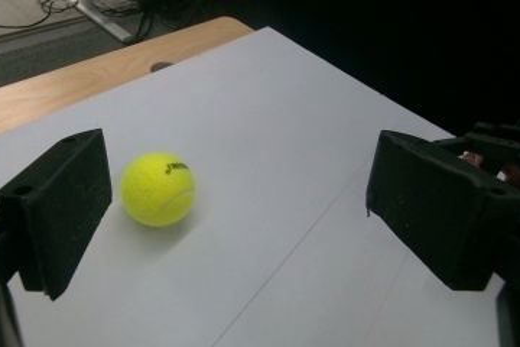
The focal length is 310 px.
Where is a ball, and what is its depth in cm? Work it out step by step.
Position in the image: (156, 190)
Endpoints: (120, 189), (194, 189)
Size in pixels = 194 - 120 = 74 px
Actual size ≈ 6.2 cm
Depth = focal length * actual size / size in pixels = 310 * 6.2 / 74 = 26.0 cm
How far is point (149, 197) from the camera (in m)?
0.252
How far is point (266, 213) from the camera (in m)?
0.329
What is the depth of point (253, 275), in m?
0.281
